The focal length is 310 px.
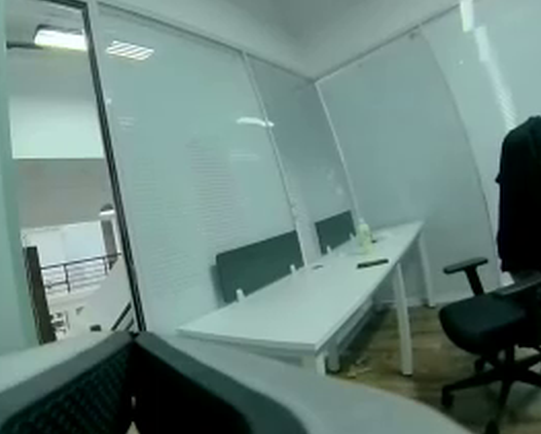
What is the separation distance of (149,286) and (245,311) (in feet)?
1.35

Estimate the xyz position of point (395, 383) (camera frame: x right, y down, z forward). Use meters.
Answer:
(0.769, 0.942, 1.804)

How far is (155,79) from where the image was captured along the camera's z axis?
1337mm

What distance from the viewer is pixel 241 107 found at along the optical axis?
6.208ft

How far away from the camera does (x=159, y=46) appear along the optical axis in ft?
4.61

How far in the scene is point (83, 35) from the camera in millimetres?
1040

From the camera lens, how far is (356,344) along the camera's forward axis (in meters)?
2.48

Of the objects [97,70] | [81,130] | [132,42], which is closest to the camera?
[97,70]

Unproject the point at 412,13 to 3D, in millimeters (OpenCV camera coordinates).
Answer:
(1354, -1654, 2464)

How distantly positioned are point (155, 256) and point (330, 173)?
1.94 metres

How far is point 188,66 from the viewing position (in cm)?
156.1

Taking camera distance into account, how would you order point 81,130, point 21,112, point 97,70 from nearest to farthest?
point 97,70
point 21,112
point 81,130

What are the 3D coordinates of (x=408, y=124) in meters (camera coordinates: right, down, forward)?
(1.230, -0.757, 2.750)

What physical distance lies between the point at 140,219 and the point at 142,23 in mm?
1065

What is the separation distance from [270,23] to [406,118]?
4.794ft

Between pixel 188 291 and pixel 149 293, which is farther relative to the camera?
pixel 188 291

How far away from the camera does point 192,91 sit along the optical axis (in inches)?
60.88

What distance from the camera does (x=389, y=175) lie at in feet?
9.56

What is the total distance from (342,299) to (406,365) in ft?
3.29

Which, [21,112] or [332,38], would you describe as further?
[332,38]

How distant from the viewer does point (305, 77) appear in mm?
2883

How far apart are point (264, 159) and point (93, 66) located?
1176 mm

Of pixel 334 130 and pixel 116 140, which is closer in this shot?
pixel 116 140
